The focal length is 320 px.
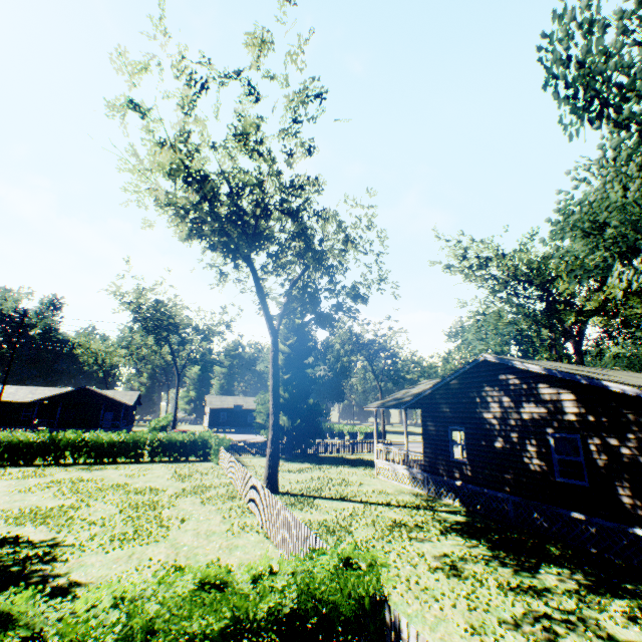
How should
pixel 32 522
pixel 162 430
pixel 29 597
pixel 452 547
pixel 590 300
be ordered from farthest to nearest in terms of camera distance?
pixel 162 430 > pixel 590 300 > pixel 32 522 > pixel 452 547 > pixel 29 597

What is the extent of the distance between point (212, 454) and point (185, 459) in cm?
213

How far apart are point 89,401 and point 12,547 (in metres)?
42.7

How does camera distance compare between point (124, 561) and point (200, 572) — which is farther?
point (124, 561)

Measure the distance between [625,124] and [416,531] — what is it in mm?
14673

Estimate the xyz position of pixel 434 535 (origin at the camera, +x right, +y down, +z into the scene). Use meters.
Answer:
(4.01, 7.54, 11.30)

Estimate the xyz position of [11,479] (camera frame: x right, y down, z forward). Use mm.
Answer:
(-17097, 8784, 17734)

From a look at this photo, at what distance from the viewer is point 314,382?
3077cm

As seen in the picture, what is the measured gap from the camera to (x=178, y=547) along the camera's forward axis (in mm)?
9734

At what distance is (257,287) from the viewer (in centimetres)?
1952

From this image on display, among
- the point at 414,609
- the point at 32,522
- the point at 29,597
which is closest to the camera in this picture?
the point at 29,597

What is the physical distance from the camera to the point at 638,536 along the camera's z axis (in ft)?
30.4

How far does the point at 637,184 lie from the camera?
538 inches

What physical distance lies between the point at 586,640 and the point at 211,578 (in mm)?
7191

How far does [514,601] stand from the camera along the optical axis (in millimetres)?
7270

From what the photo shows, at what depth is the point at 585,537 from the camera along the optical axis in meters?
10.4

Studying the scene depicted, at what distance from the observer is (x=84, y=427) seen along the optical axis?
46594 mm

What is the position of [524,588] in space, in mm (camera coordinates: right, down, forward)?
(5020, 6607, 7934)

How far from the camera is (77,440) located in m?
23.5

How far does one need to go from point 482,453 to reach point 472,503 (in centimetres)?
232

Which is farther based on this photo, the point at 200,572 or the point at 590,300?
the point at 590,300

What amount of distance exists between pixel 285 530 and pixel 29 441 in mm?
23832

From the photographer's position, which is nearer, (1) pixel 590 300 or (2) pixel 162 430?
(1) pixel 590 300
